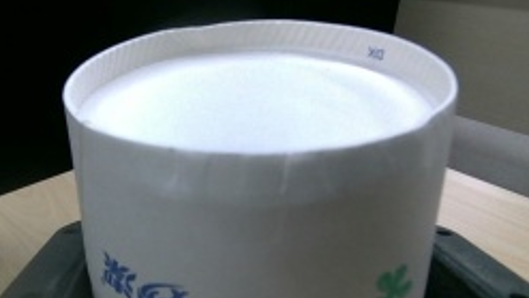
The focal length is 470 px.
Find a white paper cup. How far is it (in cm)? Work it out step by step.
Position in the image: (262, 129)
Edges: (86, 248), (431, 248)
Span in pixels = 431 − 86 = 345 px
Actual span ≈ 5.1 cm
Distance from the camera = focal length × actual span ÷ span in pixels = 470 × 5.1 ÷ 345 = 6.9 cm
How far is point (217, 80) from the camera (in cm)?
7.9
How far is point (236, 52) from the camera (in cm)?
9.0
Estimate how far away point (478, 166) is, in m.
1.60
